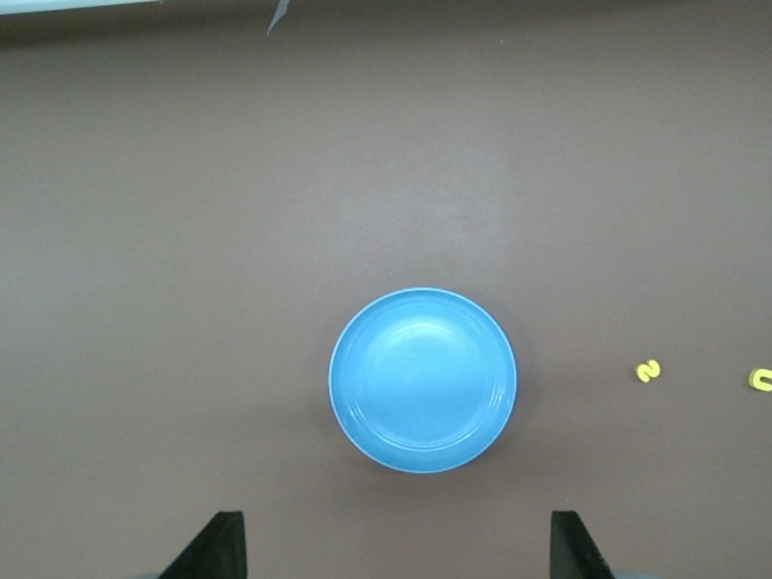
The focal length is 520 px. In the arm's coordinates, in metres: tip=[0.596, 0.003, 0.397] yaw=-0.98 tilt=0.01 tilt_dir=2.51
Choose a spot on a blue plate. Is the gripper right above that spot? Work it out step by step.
Blue plate: pixel (423, 373)
Going straight down, the gripper lands at: (425, 351)
Error right in the picture ≈ -0.002 m
Error up in the picture ≈ -0.025 m
Picture right, in the arm's axes = (cos(yaw), sin(yaw)) = (cos(-0.98), sin(-0.98)) = (0.557, -0.830)
Picture up, in the arm's axes = (-sin(yaw), cos(yaw)) = (0.830, 0.557)
Move = error right · picture right + error up · picture up = -0.002 · (0.557, -0.830) + (-0.025) · (0.830, 0.557) = (-0.022, -0.012) m
Goal = tip + move = (0.596, 0.003) + (-0.022, -0.012) = (0.574, -0.009) m
Distance to move = √((-0.022)² + (-0.012)²) = 0.025 m
Lined up (within 0.02 m)? 0.025 ≥ 0.02, so no
